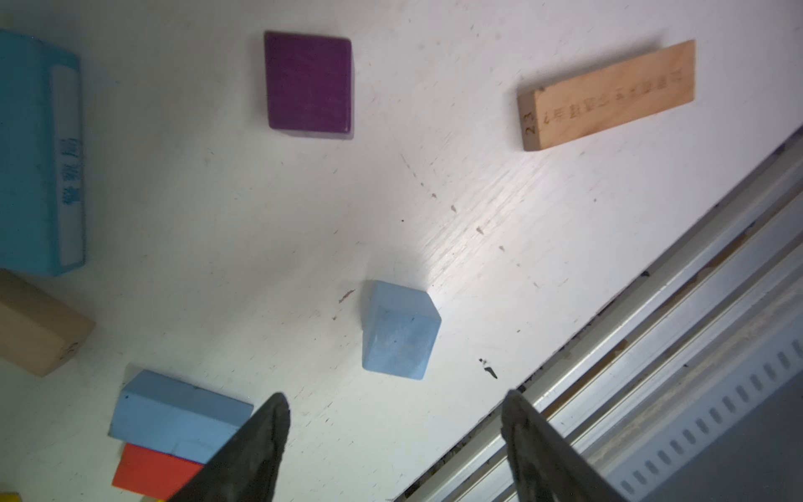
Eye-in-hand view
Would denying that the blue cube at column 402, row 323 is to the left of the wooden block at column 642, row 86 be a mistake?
yes
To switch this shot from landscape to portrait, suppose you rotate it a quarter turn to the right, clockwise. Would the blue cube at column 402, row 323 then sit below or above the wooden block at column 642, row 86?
above
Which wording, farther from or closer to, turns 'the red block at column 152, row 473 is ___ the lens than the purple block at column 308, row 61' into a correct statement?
farther from
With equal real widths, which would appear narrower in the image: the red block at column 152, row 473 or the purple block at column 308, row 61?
the red block
